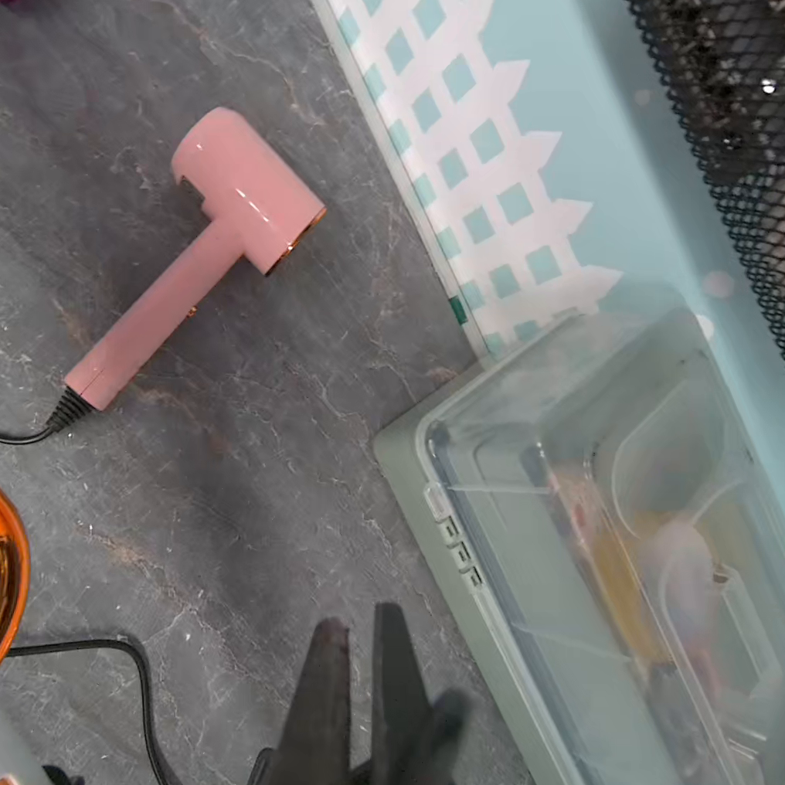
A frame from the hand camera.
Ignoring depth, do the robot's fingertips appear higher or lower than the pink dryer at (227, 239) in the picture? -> lower
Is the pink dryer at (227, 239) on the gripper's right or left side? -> left
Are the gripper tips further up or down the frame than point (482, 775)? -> up
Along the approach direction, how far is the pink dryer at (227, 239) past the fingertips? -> 345 millimeters
